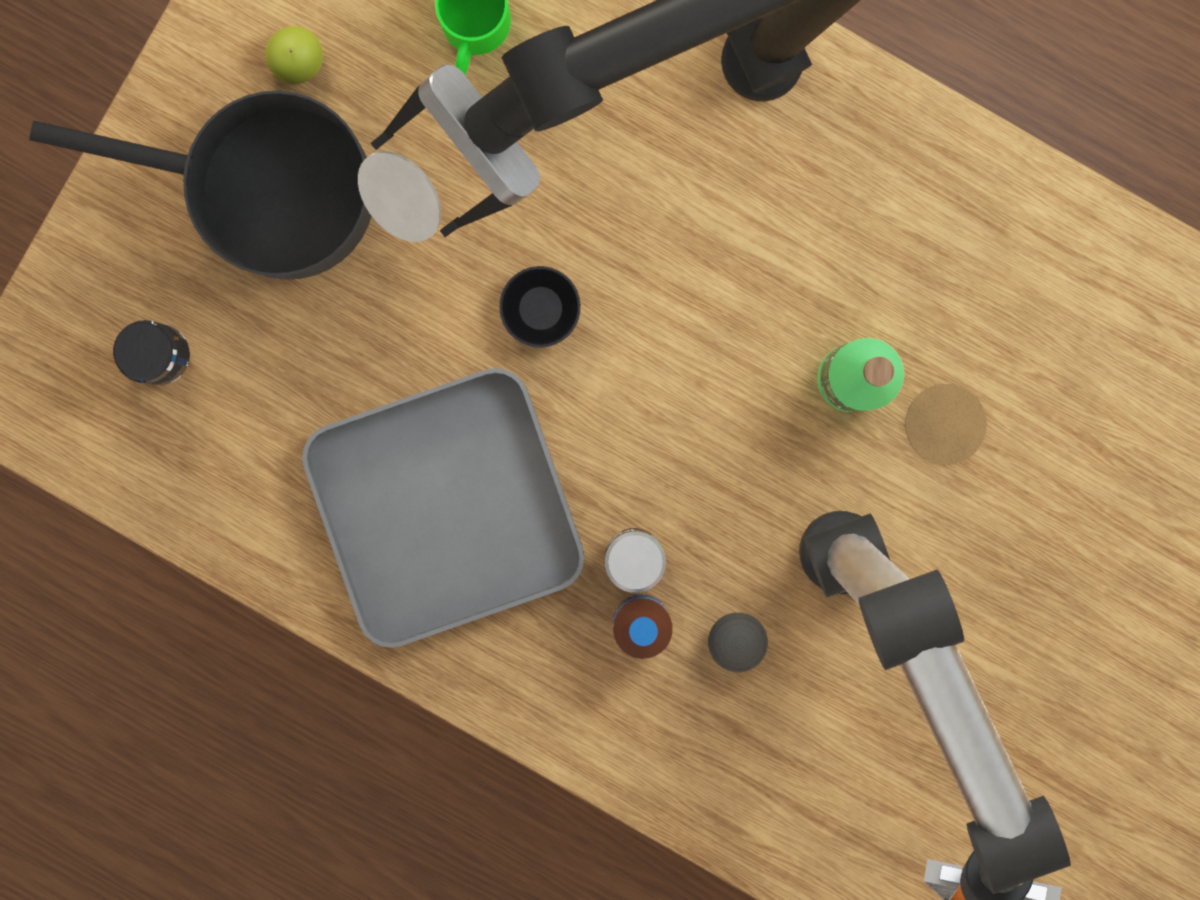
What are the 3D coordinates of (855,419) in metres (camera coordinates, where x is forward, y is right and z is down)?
(2.953, 0.287, -0.034)

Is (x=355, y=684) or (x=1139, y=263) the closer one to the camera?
(x=1139, y=263)

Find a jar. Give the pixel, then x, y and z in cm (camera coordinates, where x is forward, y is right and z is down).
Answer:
[151,353], at (283.4, -48.3, -10.4)

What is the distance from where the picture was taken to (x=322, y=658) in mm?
3791

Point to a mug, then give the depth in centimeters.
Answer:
(473, 26), 294.8 centimeters

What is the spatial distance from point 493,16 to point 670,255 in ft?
1.092

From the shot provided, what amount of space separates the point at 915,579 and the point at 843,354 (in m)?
0.429

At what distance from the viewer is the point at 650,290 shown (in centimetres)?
295.3

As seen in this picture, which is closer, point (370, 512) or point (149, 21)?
point (370, 512)

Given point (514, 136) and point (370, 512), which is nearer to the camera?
point (514, 136)

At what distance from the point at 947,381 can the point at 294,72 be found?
31.63 inches

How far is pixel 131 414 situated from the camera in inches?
116.27

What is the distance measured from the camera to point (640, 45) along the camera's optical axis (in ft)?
7.922

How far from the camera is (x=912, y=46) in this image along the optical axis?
3.787 meters

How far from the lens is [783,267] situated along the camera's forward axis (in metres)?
2.953

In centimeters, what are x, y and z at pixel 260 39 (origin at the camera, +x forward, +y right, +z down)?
(295.2, -38.1, -46.0)

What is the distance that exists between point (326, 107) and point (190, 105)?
0.661ft

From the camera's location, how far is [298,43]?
289.5 centimetres

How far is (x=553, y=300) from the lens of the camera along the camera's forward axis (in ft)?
9.675
